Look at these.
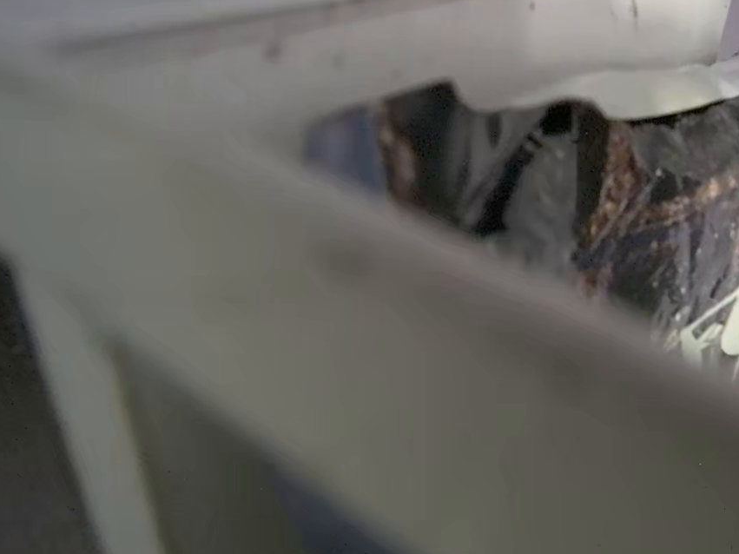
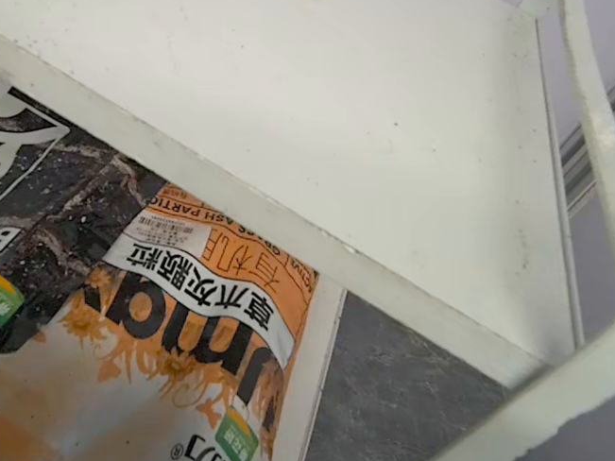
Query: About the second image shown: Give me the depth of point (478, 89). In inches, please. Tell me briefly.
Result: Approximately 9.1 inches.
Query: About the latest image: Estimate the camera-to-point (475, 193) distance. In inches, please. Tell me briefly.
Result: I'd say 7.4 inches.
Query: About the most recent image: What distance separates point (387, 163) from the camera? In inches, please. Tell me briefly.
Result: About 7.0 inches from the camera.
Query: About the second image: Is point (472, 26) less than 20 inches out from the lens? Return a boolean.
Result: true
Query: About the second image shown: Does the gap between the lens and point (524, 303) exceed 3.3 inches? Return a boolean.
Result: true
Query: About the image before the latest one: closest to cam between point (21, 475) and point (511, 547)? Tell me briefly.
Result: Point (511, 547) is closest.
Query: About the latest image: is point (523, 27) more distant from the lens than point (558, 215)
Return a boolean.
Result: true
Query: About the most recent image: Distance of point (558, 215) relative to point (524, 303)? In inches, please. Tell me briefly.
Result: ~1.7 inches
